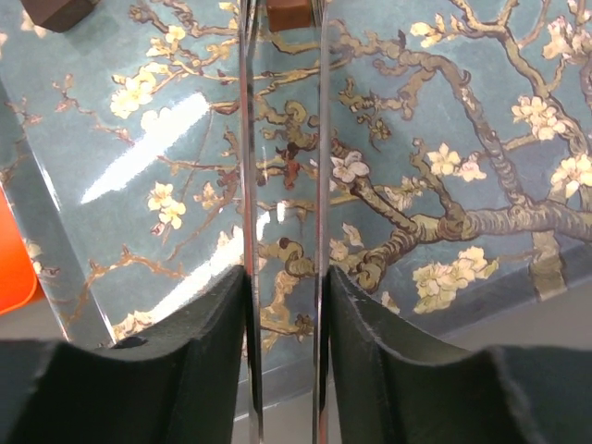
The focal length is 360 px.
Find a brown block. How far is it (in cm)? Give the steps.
Position in the image: (287, 14)
Edge pixels: (268, 16), (311, 16)
Apparent size = 311 - 268 = 43 px
True size ≈ 2.0 cm
Depth = focal length × true size / apparent size = 360 × 2.0 / 43 = 16.7 cm
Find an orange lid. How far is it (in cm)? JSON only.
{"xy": [17, 273], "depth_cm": 18.9}
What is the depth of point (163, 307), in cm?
18.6
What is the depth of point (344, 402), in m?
0.102
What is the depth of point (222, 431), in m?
0.094
